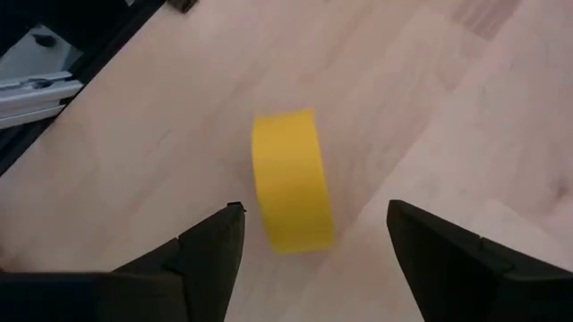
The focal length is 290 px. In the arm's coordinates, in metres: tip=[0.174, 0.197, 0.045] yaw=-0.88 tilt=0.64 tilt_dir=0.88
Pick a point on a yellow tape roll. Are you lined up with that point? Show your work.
Yellow tape roll: pixel (291, 179)
Where the gripper would land if it went straight down: (315, 211)
Gap right in the picture ≈ -0.007 m
Gap up in the picture ≈ 0.010 m
Picture right, in the arm's axes = (cos(yaw), sin(yaw)) = (cos(-0.88), sin(-0.88)) = (0.637, -0.771)
Picture up, in the arm's axes = (-sin(yaw), cos(yaw)) = (0.771, 0.637)
Move = gap right * picture right + gap up * picture up = -0.007 * (0.637, -0.771) + 0.010 * (0.771, 0.637) = (0.003, 0.012) m
New position = tip + move = (0.174, 0.197) + (0.003, 0.012) = (0.177, 0.209) m
Distance to move = sqrt(0.003^2 + 0.012^2) = 0.012 m
Lined up (within 0.02 m)? 0.012 < 0.02, so yes
